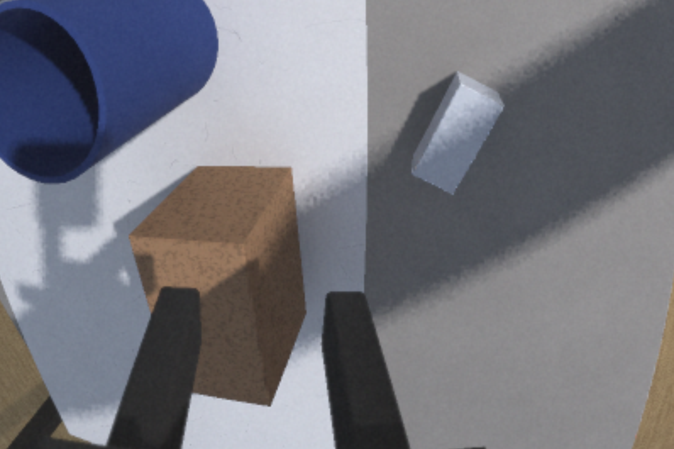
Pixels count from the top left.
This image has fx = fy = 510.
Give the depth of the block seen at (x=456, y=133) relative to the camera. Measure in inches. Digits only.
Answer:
8.5
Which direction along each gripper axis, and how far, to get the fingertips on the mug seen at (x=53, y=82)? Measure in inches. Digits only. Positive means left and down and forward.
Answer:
[+4.1, -2.0, +4.5]
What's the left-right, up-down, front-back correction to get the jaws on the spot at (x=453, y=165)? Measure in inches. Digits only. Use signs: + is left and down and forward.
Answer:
[-3.3, -0.7, +3.6]
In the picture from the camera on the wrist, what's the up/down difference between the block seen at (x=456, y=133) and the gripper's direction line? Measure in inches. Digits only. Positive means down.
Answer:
-1.3
